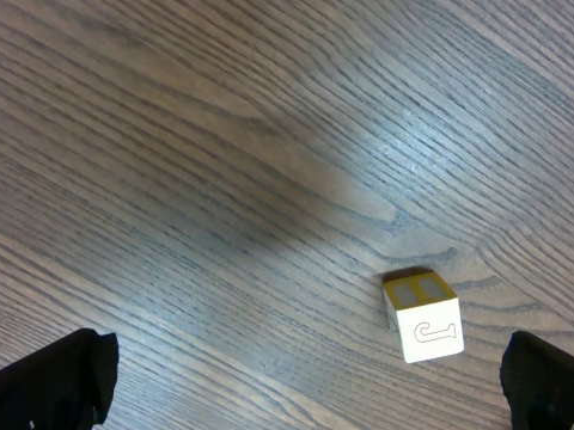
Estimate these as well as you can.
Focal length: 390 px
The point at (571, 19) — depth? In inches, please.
6.7 in.
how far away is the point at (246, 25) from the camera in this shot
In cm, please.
17.3 cm.
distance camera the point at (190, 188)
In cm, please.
19.4 cm.
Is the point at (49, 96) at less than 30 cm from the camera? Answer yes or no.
Yes.
